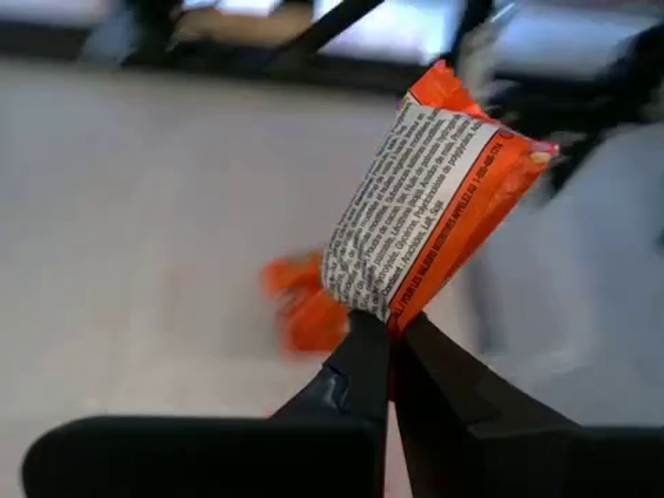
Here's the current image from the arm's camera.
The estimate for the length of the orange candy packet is 0.050 metres.
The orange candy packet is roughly 0.030 metres across.
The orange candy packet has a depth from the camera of 0.092 metres.
